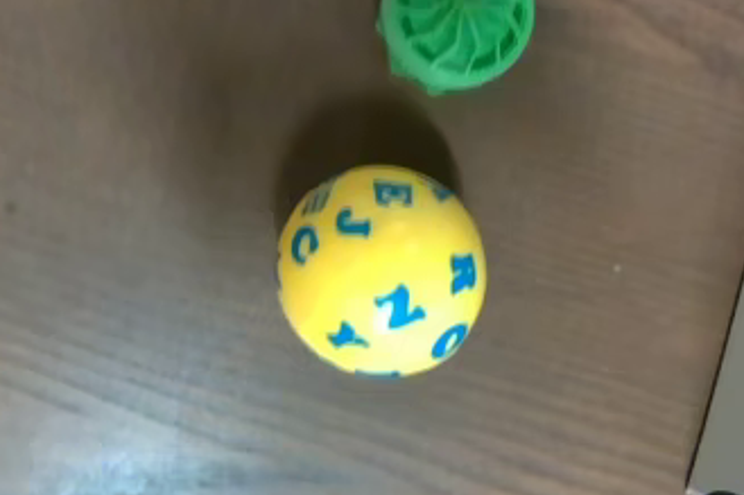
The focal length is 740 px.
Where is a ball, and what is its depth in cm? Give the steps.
Pixel: (381, 252)
Opposite edges: (382, 166), (382, 376)
Apparent size = 376 - 166 = 210 px
True size ≈ 6.2 cm
Distance = focal length * true size / apparent size = 740 * 6.2 / 210 = 21.8 cm
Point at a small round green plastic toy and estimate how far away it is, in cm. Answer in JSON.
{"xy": [457, 7], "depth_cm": 24.2}
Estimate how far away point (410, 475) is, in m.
0.270
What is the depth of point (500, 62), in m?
0.246
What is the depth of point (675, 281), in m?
0.279
